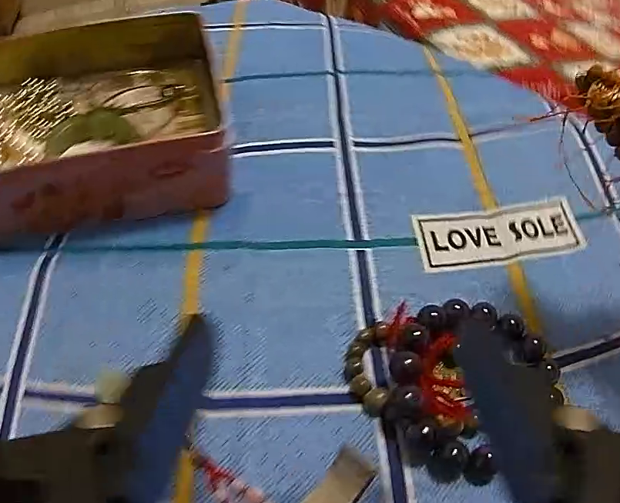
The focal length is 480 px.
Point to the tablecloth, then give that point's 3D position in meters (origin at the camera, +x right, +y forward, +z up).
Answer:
(299, 210), at (-0.005, 0.247, 0.021)

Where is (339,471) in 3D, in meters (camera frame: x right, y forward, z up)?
(0.010, 0.159, -0.081)

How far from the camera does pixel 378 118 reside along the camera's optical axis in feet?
0.975

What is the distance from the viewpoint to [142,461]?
7.5 cm

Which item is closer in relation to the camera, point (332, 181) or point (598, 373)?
point (598, 373)

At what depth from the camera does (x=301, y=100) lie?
306 mm

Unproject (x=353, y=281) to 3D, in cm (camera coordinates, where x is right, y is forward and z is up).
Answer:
(2.0, 22.0, -1.4)

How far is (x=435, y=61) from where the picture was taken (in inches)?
13.64

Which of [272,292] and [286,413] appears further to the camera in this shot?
[272,292]

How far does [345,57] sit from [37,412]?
0.312 meters

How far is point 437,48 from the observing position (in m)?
0.437

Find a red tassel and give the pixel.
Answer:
(460, 411)

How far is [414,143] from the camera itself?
0.283m

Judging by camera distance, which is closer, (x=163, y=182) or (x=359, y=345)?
(x=359, y=345)

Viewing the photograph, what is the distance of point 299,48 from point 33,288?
26.2cm

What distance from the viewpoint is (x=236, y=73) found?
1.067 ft

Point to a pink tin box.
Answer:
(61, 133)

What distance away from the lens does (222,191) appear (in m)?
0.240

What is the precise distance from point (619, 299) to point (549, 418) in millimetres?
173

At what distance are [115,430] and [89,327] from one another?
0.131 metres
